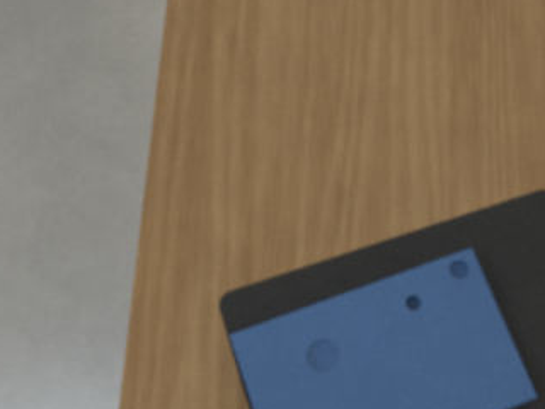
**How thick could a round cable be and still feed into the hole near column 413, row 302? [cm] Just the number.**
1

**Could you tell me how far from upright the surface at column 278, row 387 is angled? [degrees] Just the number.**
90

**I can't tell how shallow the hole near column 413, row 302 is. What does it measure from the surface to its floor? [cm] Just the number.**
1

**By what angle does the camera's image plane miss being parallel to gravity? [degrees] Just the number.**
69

